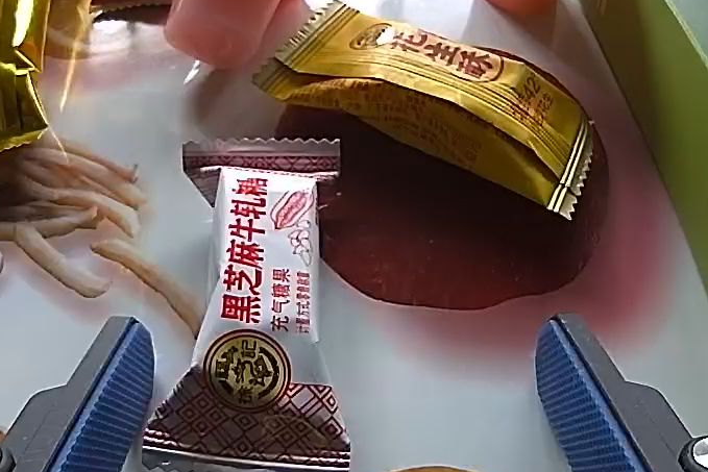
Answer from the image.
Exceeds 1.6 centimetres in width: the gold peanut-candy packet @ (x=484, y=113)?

yes

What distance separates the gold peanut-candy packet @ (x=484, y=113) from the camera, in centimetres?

13.8

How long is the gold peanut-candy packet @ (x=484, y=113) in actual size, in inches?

3.2

